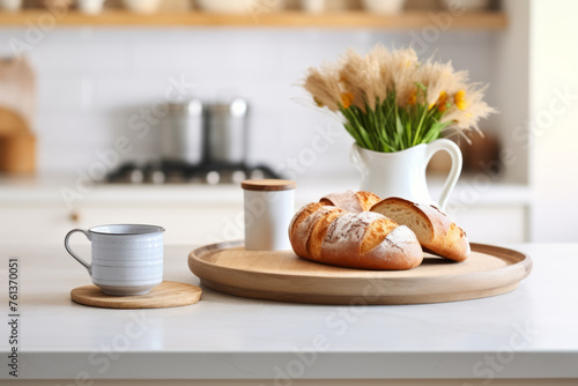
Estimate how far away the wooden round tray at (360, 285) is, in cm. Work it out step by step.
Opposite edges: (187, 267), (531, 272)
True size ≈ 39.1 cm
Size in the image = √((531 − 187)² + (272 − 267)²) = 344 px
Focal length ≈ 1460 px
Depth = focal length × true size ÷ size in the image = 1460 × 39.1 ÷ 344 = 165.9 cm
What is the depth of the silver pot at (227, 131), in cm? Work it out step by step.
Opposite edges: (234, 99), (233, 164)
True size ≈ 16.6 cm
Size in the image = √((234 − 233)² + (164 − 99)²) = 65 px
Depth = focal length × true size ÷ size in the image = 1460 × 16.6 ÷ 65 = 372.9 cm
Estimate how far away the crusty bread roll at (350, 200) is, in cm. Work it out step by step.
Opposite edges: (320, 199), (378, 202)
True size ≈ 7.2 cm
Size in the image = √((378 − 320)² + (202 − 199)²) = 58 px
Depth = focal length × true size ÷ size in the image = 1460 × 7.2 ÷ 58 = 181.2 cm
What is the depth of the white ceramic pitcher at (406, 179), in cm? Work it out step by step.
Opposite edges: (350, 154), (459, 177)
True size ≈ 14.3 cm
Size in the image = √((459 − 350)² + (177 − 154)²) = 111 px
Depth = focal length × true size ÷ size in the image = 1460 × 14.3 ÷ 111 = 188.1 cm
